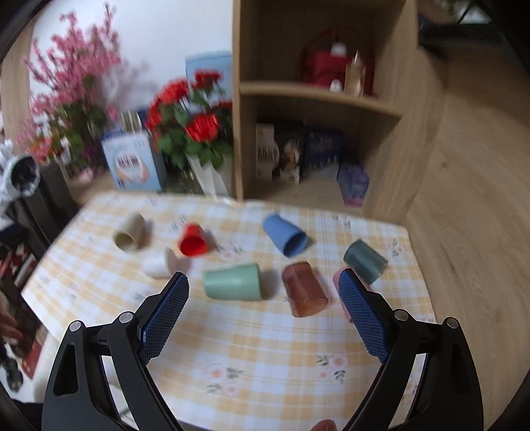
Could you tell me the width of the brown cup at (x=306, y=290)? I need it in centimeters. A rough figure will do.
6 cm

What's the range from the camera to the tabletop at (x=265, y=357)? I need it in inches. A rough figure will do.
12 in

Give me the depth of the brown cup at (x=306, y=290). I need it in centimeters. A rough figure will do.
34 cm

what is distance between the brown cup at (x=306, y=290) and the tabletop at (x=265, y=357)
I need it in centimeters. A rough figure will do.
14 cm

